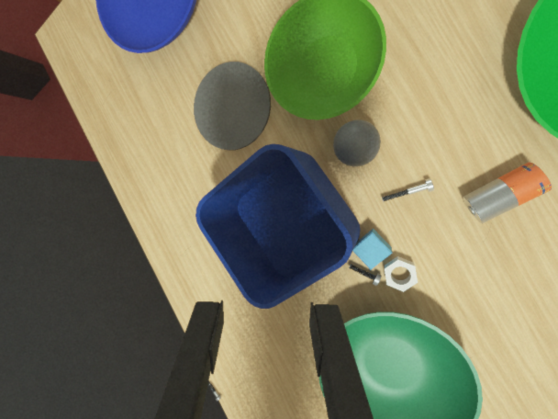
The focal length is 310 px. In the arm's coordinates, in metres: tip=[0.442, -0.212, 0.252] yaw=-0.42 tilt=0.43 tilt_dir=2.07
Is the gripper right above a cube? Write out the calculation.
Cube: pixel (372, 249)
Where the gripper would land: (326, 244)
Error right in the picture ≈ 0.043 m
Error up in the picture ≈ 0.004 m
Picture right, in the arm's axes = (cos(yaw), sin(yaw)) = (cos(-0.42), sin(-0.42)) = (0.913, -0.408)
Picture up, in the arm's axes = (-sin(yaw), cos(yaw)) = (0.408, 0.913)
Move = error right · picture right + error up · picture up = 0.043 · (0.913, -0.408) + 0.004 · (0.408, 0.913) = (0.041, -0.014) m
Target = tip + move = (0.442, -0.212) + (0.041, -0.014) = (0.483, -0.226) m
Length of the move = √(0.041² + (-0.014)²) = 0.043 m
Lined up (within 0.02 m)? 0.043 ≥ 0.02, so no
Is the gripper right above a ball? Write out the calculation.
Ball: pixel (357, 142)
Where the gripper would land: (326, 244)
Error right in the picture ≈ 0.027 m
Error up in the picture ≈ 0.095 m
Picture right, in the arm's axes = (cos(yaw), sin(yaw)) = (cos(-0.42), sin(-0.42)) = (0.913, -0.408)
Picture up, in the arm's axes = (-sin(yaw), cos(yaw)) = (0.408, 0.913)
Move = error right · picture right + error up · picture up = 0.027 · (0.913, -0.408) + 0.095 · (0.408, 0.913) = (0.063, 0.076) m
Target = tip + move = (0.442, -0.212) + (0.063, 0.076) = (0.505, -0.136) m
Length of the move = √(0.063² + 0.076²) = 0.099 m
Lined up (within 0.02 m)? 0.099 ≥ 0.02, so no
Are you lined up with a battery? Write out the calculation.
Battery: pixel (507, 192)
Where the gripper would land: (326, 244)
Error right in the picture ≈ 0.137 m
Error up in the picture ≈ 0.058 m
Picture right, in the arm's axes = (cos(yaw), sin(yaw)) = (cos(-0.42), sin(-0.42)) = (0.913, -0.408)
Picture up, in the arm's axes = (-sin(yaw), cos(yaw)) = (0.408, 0.913)
Move = error right · picture right + error up · picture up = 0.137 · (0.913, -0.408) + 0.058 · (0.408, 0.913) = (0.149, -0.003) m
Target = tip + move = (0.442, -0.212) + (0.149, -0.003) = (0.591, -0.215) m
Length of the move = √(0.149² + (-0.003)²) = 0.149 m
Lined up (within 0.02 m)? 0.149 ≥ 0.02, so no
